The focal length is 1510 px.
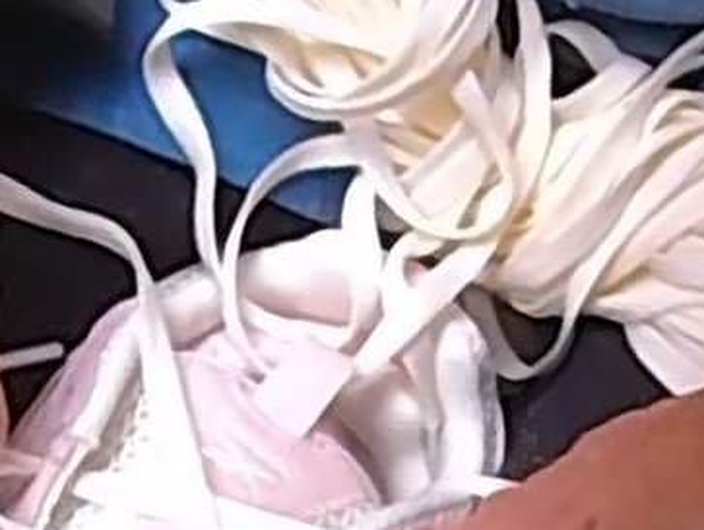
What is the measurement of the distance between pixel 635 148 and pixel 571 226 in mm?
25

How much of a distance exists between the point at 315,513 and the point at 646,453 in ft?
0.303

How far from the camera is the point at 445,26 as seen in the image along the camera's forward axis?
0.361 m

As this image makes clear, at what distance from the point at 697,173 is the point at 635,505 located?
11.1cm

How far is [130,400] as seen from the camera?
34.8cm

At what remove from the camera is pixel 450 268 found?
1.231ft

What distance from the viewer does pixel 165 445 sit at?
13.49 inches

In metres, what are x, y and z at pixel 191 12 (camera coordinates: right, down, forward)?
(-0.038, -0.060, 0.362)

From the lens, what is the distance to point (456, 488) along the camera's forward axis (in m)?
0.373

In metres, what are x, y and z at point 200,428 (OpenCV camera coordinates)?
(-0.033, 0.036, 0.342)

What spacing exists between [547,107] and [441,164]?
1.28 inches

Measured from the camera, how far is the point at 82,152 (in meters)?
0.373

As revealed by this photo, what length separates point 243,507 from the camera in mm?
335

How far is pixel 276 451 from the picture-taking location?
347mm

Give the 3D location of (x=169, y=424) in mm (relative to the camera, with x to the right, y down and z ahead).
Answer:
(-40, 35, 343)

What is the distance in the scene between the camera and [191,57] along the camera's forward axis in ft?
1.229

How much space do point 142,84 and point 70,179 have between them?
1.13 inches
